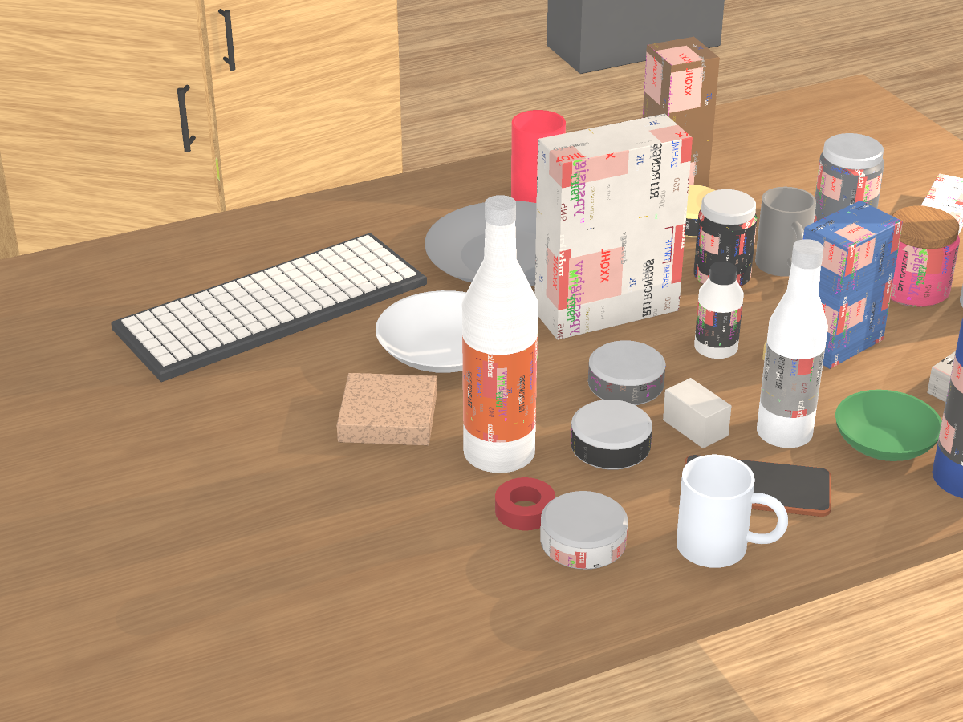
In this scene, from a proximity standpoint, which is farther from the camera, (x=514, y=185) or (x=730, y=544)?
(x=514, y=185)

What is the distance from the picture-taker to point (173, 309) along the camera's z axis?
1.953m

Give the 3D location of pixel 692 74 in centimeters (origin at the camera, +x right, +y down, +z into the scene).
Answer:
(27.0, -36.7, 211.7)

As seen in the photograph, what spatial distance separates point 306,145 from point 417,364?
147.0cm

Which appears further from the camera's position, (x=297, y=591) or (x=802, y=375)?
(x=802, y=375)

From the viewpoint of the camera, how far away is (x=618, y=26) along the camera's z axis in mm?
4281

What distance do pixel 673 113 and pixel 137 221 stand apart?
3.721 feet

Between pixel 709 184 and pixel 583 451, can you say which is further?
pixel 709 184

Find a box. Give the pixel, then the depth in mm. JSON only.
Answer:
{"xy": [696, 412], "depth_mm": 1744}

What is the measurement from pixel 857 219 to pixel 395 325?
0.538 metres

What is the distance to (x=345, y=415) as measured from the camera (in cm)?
176.7

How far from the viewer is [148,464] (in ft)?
5.705

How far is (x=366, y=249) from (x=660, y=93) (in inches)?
17.19

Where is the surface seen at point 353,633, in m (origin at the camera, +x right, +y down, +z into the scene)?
(-0.119, 0.253, 1.533)

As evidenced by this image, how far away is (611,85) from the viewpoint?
425.9 centimetres

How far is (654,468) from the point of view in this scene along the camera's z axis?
5.684ft

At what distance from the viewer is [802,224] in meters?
2.003

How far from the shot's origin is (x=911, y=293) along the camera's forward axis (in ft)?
6.459
